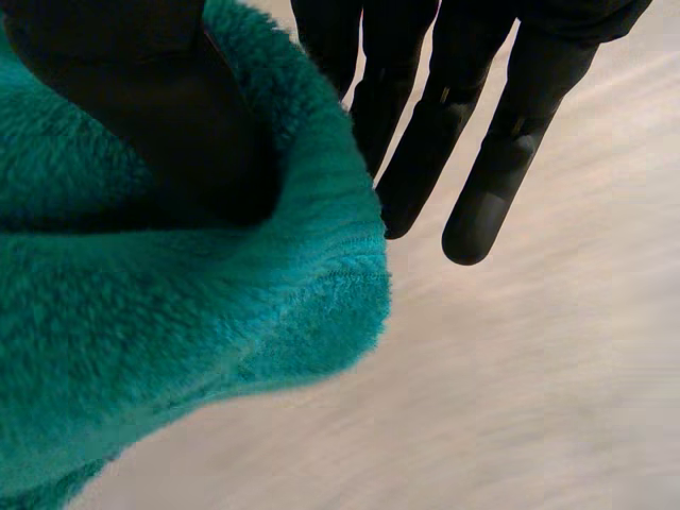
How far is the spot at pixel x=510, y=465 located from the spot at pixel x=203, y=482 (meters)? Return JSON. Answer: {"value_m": 0.332}
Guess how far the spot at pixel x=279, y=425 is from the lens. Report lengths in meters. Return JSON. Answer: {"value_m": 0.459}
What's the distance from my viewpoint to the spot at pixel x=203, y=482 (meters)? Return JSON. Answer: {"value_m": 0.437}
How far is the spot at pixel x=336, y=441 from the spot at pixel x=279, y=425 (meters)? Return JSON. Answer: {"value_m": 0.064}
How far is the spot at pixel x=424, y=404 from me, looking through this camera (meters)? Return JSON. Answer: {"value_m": 0.474}
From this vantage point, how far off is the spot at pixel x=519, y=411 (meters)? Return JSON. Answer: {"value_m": 0.474}
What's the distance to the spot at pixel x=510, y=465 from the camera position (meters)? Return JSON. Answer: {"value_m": 0.457}
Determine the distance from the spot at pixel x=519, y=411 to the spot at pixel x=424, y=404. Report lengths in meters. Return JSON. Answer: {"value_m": 0.108}
